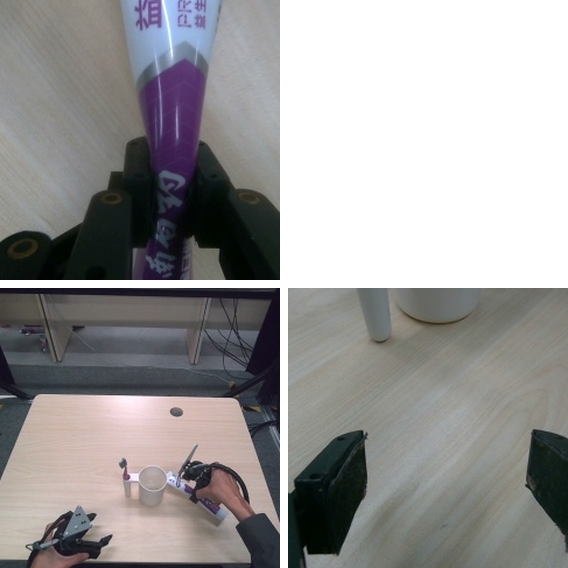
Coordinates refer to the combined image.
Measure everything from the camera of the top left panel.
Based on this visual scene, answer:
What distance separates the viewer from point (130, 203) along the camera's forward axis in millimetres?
67

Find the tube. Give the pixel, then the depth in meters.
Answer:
(172, 117), 0.070 meters

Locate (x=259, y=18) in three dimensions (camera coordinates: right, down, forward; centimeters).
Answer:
(5.1, -5.2, 10.7)

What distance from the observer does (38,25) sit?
0.363 feet

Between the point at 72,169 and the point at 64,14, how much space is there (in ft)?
0.23

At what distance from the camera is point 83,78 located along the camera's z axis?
4.54 inches

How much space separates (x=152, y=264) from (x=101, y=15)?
0.10 meters

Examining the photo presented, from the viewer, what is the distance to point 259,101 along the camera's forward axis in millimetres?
114

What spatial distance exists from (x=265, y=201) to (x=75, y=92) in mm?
89

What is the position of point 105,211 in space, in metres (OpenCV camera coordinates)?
(-0.009, 0.018, 0.063)

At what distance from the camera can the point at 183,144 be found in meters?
0.07

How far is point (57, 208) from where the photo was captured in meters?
0.13

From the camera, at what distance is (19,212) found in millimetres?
132

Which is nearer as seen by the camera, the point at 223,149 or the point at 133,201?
the point at 133,201

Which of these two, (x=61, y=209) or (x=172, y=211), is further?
(x=61, y=209)

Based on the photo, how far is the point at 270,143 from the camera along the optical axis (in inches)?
4.65

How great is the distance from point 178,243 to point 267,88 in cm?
7.9
